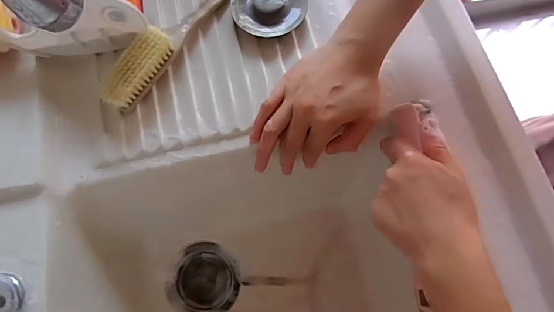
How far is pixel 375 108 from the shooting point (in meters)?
0.356

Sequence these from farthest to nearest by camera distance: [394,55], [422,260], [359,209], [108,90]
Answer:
[359,209] → [394,55] → [108,90] → [422,260]

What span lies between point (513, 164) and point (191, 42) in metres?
0.344

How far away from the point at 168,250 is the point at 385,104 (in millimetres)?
359

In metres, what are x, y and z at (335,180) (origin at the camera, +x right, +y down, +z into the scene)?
(0.086, 0.038, 0.548)

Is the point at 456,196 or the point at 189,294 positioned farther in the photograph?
the point at 189,294

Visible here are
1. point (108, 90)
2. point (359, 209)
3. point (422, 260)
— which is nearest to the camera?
point (422, 260)

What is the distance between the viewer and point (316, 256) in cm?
53.9

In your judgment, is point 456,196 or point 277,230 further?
point 277,230

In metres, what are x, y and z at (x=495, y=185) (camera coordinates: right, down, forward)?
(0.201, 0.027, 0.348)

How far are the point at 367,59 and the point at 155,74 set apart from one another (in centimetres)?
21.6

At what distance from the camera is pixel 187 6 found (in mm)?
425

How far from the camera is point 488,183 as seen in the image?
351 millimetres

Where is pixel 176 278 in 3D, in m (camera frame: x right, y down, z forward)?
(-0.149, 0.181, 0.517)

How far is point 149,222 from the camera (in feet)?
1.647

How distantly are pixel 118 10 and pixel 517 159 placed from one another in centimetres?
40.5

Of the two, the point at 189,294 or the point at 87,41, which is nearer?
the point at 87,41

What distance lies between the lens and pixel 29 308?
30.7 centimetres

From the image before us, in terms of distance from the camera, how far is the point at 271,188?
544mm

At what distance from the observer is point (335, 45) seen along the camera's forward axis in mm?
352

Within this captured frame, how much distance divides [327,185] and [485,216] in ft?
0.760

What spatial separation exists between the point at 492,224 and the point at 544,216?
42 mm

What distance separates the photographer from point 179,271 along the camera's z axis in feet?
1.712
